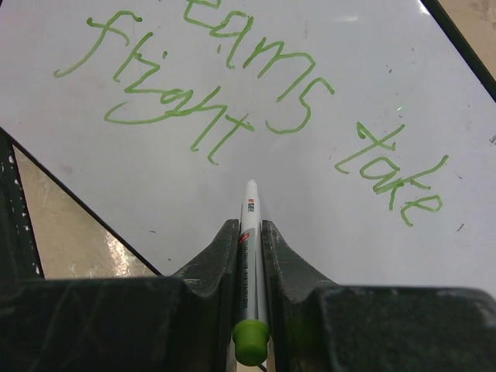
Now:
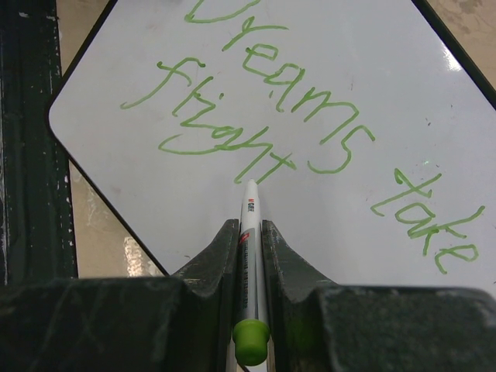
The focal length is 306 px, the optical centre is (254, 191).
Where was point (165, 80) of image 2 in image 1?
[99, 40]
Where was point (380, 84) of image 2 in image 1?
[336, 29]
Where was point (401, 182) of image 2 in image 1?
[363, 136]
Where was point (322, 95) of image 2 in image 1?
[274, 46]
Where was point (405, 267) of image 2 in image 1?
[372, 223]
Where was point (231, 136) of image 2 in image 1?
[181, 100]
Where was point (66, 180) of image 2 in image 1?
[11, 161]
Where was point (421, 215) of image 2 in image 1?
[386, 170]
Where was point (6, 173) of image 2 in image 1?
out of view
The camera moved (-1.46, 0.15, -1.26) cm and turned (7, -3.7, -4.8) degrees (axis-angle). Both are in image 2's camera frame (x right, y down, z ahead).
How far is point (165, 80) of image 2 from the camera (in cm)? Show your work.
In image 1: (99, 40)
Lens distortion: small
Corrected for the turn = (99, 40) rotated by (-7, 3.7, 4.8) degrees = (141, 77)
Shift in x = 141 − 165 = -24 px
Pixels from centre = 141 − 254 = -113 px
Depth = (focal length × move right − pixels from centre × move ahead) / shift = (306 × (-1.46) − (-113) × (-1.26)) / (-24) = (-446.76 − 142.38) / (-24) = -589.14 / (-24) = 24.5 cm
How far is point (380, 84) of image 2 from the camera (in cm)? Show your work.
In image 1: (336, 29)
Lens distortion: small
Corrected for the turn = (336, 29) rotated by (-7, 3.7, 4.8) degrees = (364, 79)
Shift in x = 364 − 380 = -16 px
Pixels from centre = 364 − 254 = 110 px
Depth = (focal length × move right − pixels from centre × move ahead) / shift = (306 × (-1.46) − 110 × (-1.26)) / (-16) = (-446.76 − (-138.6)) / (-16) = -308.16 / (-16) = 19.3 cm
